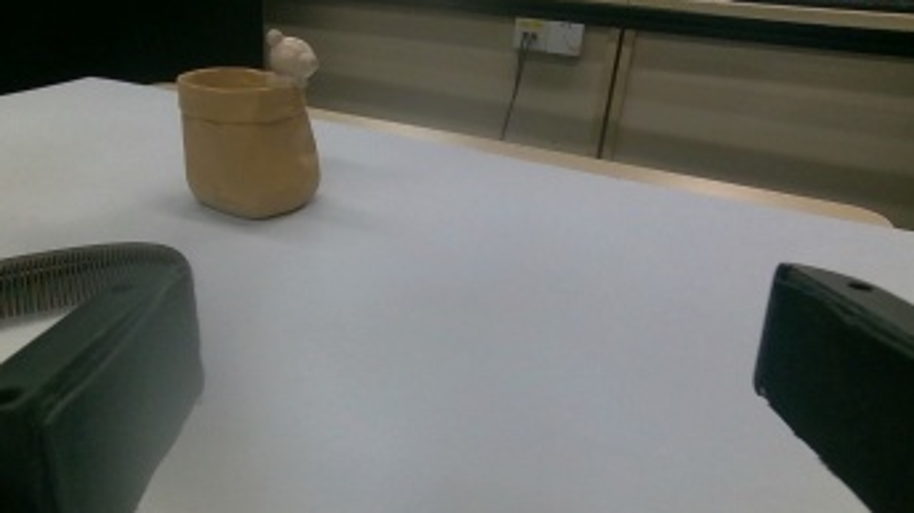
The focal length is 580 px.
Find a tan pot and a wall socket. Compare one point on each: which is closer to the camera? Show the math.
Tan pot: pixel (248, 128), depth ≈ 32.9 cm
Wall socket: pixel (556, 33), depth ≈ 139.7 cm
Depths: 32.9 < 139.7
Answer: tan pot
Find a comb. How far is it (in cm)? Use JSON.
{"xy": [46, 280], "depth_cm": 26.5}
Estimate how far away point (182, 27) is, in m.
1.12
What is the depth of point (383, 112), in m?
1.70
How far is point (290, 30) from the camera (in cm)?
171.3
